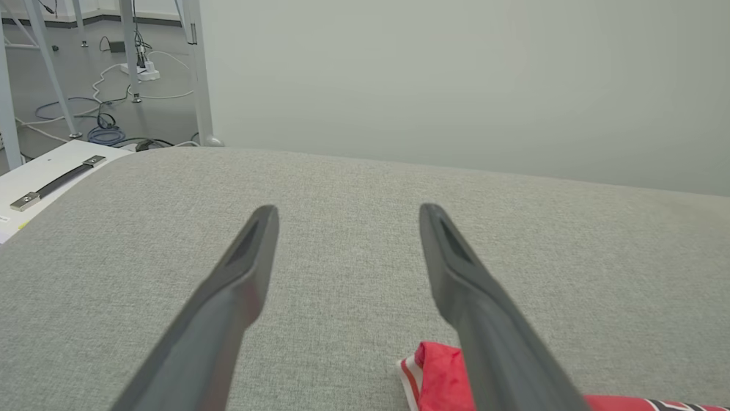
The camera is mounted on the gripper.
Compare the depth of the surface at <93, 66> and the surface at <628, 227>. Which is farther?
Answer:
The surface at <93, 66>
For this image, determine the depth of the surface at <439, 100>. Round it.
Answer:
0.64 m
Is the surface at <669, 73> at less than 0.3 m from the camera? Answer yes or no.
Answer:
No
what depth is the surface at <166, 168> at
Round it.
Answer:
0.39 m
